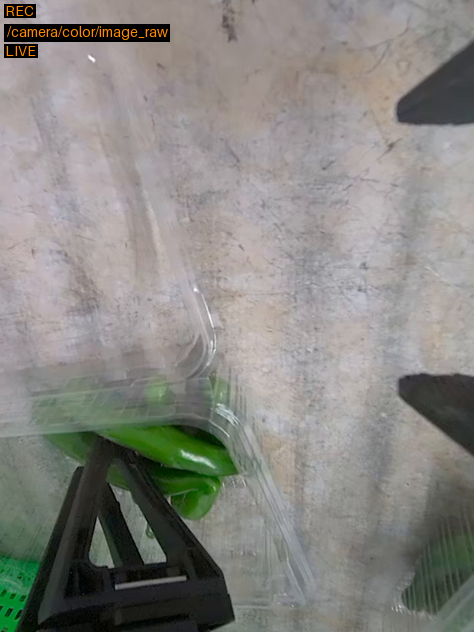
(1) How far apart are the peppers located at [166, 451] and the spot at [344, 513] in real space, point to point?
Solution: My estimate is 11.4 centimeters.
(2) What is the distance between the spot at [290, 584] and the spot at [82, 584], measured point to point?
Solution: Roughly 19.8 centimeters.
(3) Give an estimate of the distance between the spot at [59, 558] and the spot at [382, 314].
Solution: 15.7 centimeters
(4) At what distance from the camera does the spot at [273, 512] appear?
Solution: Estimated at 29.5 centimeters.
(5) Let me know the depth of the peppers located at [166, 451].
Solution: Somewhere near 22.9 centimeters.
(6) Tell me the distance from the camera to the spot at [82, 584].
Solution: Somewhere near 17.5 centimeters.
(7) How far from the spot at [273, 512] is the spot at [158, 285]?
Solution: Just about 16.4 centimeters.
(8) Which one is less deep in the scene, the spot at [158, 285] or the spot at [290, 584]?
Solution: The spot at [158, 285] is in front.
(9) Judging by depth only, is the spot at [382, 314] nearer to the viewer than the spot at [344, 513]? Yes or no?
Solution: yes
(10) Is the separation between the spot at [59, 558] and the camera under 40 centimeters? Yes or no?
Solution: yes
